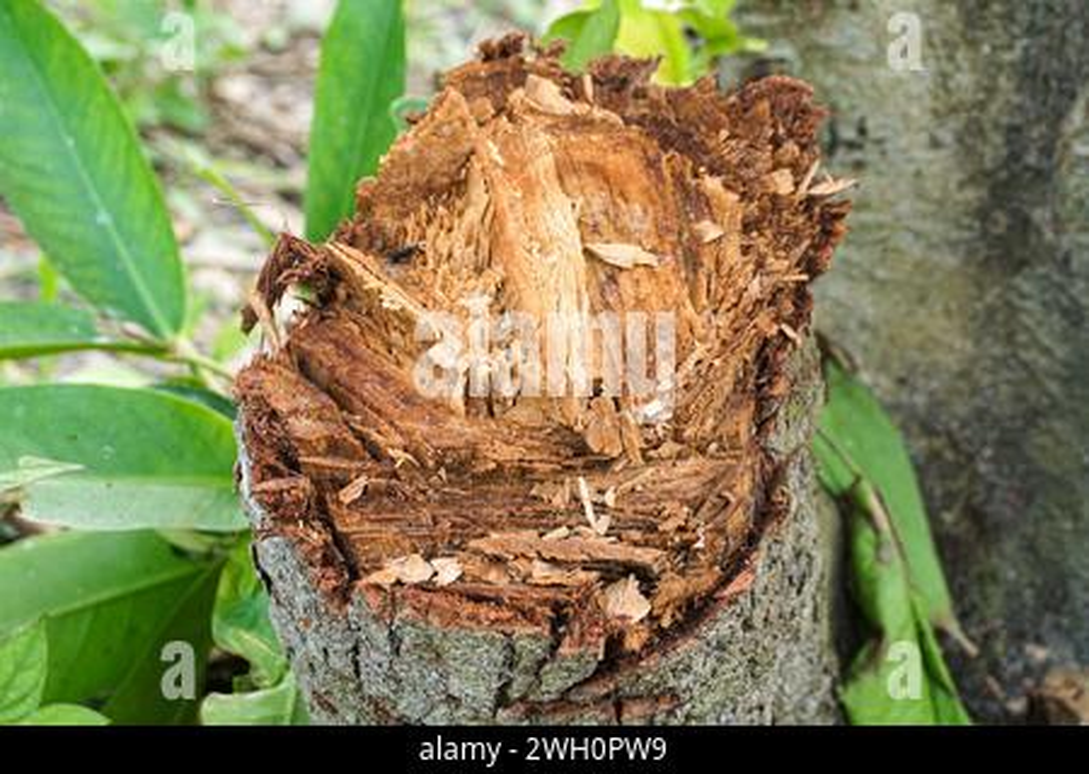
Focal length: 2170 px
The depth at the spot at (494, 523) is 59 centimetres.
The green leaf at (882, 581) sits 74 centimetres from the camera.
Measured point to point, the green leaf at (882, 581) and the spot at (598, 107) are 20 centimetres apart.
Between the spot at (494, 523) and the spot at (574, 499), the distance is 2 centimetres.
The z-distance from the camera to the spot at (598, 107) is 64 centimetres.
